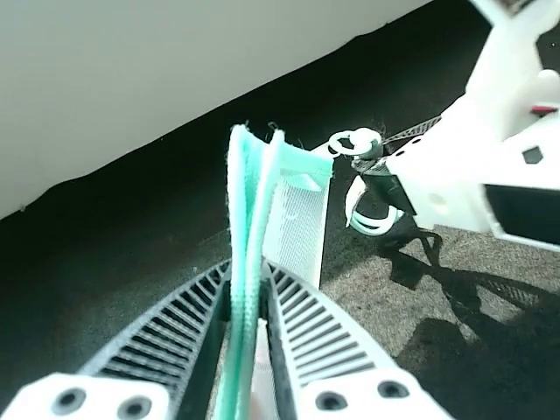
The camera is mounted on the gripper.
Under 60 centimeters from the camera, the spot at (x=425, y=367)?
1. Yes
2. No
1
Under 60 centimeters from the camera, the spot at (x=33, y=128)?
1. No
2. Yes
2
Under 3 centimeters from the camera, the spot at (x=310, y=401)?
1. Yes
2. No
2
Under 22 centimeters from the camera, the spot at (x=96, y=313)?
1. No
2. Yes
1
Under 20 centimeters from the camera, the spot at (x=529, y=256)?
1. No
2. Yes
1
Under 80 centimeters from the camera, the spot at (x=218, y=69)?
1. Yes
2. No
1
